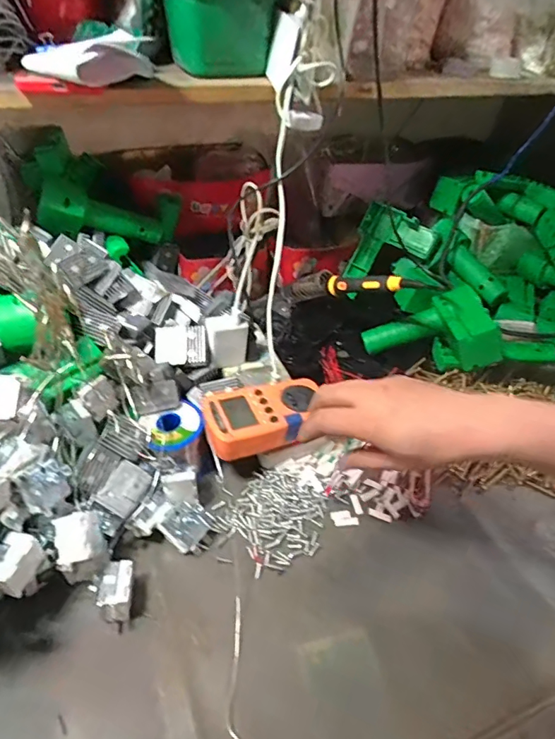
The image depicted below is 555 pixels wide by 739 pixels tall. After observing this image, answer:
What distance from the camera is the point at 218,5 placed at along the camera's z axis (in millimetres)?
483

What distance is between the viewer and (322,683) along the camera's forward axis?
1.197 feet

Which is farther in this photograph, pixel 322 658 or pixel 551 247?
pixel 551 247

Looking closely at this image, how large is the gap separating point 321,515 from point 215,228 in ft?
1.493

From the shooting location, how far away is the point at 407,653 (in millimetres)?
382

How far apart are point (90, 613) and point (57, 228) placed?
1.441 feet

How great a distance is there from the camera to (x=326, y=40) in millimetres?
512

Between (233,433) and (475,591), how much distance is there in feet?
0.853

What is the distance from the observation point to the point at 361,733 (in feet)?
1.129

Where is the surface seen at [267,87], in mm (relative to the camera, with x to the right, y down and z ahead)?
(-10, -307, 522)

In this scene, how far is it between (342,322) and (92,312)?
14.18 inches

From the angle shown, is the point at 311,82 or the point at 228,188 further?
the point at 228,188

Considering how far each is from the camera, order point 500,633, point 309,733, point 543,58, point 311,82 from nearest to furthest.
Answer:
point 309,733 < point 500,633 < point 311,82 < point 543,58

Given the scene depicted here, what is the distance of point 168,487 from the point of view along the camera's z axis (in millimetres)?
451

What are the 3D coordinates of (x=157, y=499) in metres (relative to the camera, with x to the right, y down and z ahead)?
(-0.112, 0.121, 0.446)

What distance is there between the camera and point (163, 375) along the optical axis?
1.663ft

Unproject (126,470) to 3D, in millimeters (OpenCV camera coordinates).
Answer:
(-138, 93, 440)

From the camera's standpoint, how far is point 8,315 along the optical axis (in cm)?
45.4

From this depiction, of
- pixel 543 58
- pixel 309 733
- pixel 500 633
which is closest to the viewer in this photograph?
pixel 309 733

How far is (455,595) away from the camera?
424mm

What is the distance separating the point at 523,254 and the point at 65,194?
68.5 cm

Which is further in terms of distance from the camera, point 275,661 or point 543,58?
point 543,58

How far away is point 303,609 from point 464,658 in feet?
0.436
